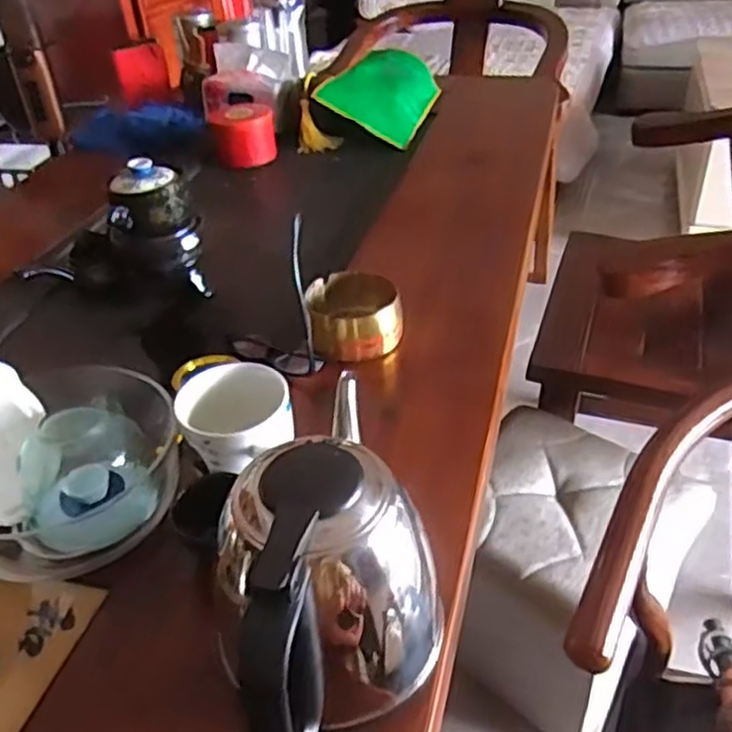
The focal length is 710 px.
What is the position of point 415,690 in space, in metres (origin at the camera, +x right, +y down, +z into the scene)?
(0.028, 0.184, 0.404)

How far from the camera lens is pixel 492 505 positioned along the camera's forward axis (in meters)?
1.01

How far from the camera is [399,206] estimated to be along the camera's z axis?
0.97 m

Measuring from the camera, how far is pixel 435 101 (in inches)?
53.07

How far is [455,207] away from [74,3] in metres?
1.64

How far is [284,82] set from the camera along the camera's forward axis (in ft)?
4.14

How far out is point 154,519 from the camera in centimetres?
52.0

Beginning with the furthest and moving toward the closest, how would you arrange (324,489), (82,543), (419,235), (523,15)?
(523,15) > (419,235) > (82,543) > (324,489)

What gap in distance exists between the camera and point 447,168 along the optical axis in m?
1.09

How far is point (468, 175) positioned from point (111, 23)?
66.47 inches

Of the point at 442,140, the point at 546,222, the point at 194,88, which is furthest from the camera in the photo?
the point at 546,222

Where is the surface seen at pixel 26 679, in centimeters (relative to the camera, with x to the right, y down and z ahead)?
(-21.3, 19.6, 44.6)

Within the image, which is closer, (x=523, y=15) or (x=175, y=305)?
(x=175, y=305)

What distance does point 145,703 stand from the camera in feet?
1.43

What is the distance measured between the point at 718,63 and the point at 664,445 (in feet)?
7.44

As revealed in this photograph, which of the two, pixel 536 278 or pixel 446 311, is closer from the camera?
pixel 446 311

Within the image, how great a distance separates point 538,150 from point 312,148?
0.38 metres

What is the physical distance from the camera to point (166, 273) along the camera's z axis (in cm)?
79.7

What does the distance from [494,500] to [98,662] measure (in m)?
0.66

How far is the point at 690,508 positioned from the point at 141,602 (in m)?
0.80

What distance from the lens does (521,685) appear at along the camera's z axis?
1002mm

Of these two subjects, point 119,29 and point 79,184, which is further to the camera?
point 119,29

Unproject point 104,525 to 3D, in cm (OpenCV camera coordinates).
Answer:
(-18.8, 11.5, 51.4)
